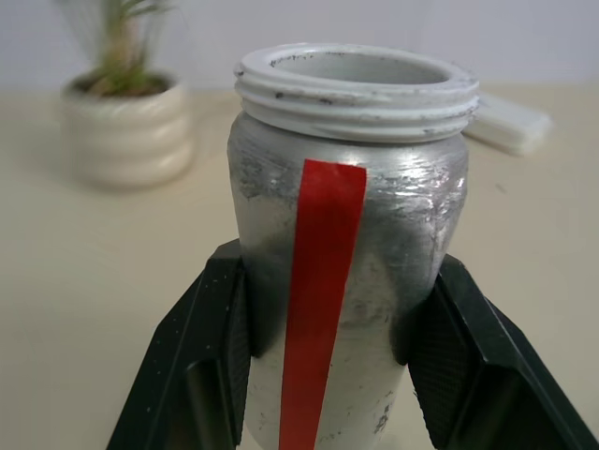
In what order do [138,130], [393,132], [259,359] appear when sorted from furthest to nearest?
[138,130] > [259,359] > [393,132]

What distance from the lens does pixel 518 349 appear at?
0.060 m

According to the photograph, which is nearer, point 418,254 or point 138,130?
point 418,254

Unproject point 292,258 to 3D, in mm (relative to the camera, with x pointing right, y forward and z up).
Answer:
(-1, 63, -5)

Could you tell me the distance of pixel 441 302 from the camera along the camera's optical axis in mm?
68

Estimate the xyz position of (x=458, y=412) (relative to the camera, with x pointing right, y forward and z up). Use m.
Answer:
(0.028, 0.064, -0.032)

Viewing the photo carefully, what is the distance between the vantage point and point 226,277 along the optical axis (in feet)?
0.235

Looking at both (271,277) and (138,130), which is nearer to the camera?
(271,277)

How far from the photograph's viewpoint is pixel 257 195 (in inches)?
2.47

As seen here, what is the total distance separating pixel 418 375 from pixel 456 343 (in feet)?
0.063

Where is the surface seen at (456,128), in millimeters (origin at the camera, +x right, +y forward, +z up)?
(26, 61, 16)

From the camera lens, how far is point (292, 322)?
0.226 ft

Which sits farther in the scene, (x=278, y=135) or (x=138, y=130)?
(x=138, y=130)

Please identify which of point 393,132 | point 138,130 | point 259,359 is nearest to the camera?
point 393,132

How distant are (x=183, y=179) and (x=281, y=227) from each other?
0.863 feet

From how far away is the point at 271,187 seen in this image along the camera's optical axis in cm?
6.1

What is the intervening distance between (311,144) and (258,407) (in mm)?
65

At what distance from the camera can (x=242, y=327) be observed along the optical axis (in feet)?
0.236

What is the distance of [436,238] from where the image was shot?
0.064 m

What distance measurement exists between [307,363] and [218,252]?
1.15 inches

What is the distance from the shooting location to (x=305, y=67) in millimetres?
81

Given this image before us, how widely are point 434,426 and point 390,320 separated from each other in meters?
0.023
